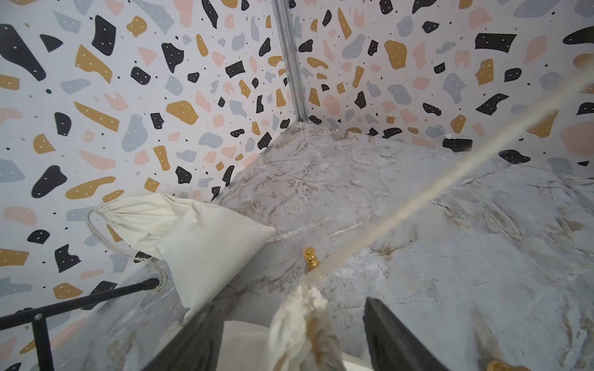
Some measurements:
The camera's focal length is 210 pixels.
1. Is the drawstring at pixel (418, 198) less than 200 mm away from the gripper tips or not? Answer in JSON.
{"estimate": false}
